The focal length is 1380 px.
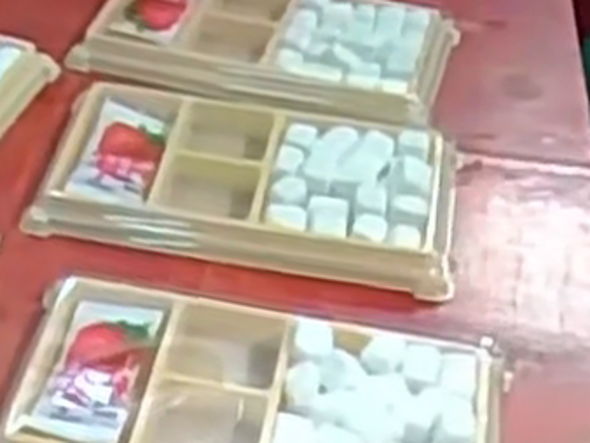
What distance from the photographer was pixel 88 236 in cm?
44.5

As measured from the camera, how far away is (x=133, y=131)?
482 mm

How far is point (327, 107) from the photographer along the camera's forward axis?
49.9cm

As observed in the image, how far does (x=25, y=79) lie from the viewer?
0.50 m

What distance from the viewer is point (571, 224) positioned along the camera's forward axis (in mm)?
482

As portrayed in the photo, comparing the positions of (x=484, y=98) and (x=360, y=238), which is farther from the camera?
(x=484, y=98)

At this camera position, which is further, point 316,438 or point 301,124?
point 301,124

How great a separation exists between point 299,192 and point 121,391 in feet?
0.35

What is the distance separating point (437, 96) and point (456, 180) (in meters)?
0.04

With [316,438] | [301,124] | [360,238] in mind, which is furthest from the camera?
[301,124]

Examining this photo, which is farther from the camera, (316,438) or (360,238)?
(360,238)

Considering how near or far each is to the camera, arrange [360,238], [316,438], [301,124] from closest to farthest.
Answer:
[316,438], [360,238], [301,124]

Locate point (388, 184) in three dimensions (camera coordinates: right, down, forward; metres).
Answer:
(0.031, -0.012, 0.463)

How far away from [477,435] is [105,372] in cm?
10.3

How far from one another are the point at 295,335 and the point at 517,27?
22.3cm

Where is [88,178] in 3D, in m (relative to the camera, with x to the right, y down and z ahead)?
(-0.068, -0.014, 0.453)

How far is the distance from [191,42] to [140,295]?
0.15 meters

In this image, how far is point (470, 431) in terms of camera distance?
1.250 ft

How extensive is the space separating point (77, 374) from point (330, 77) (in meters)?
0.17

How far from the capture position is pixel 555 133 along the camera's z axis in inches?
20.62

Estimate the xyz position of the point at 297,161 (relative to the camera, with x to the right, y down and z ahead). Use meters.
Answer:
(0.001, -0.020, 0.468)

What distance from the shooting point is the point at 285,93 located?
0.50m

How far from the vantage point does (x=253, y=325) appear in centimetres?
41.2
